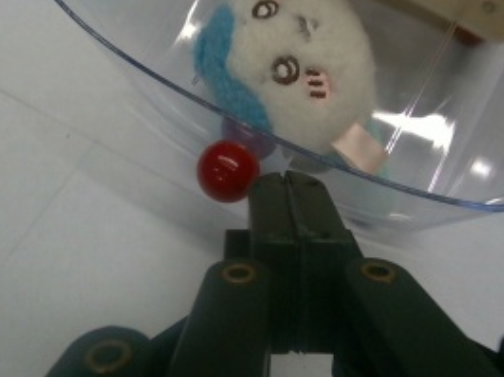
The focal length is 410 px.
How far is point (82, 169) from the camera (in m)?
0.151
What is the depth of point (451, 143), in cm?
15.4
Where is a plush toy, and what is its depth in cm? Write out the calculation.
Location: (283, 63)
Edges: (220, 8), (373, 105)
Apparent size = √((373 - 220)² + (105 - 8)²) = 181 px
Real size ≈ 5.8 cm
Depth = focal length · real size / apparent size = 410 · 5.8 / 181 = 13.1 cm
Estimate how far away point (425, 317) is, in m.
0.060
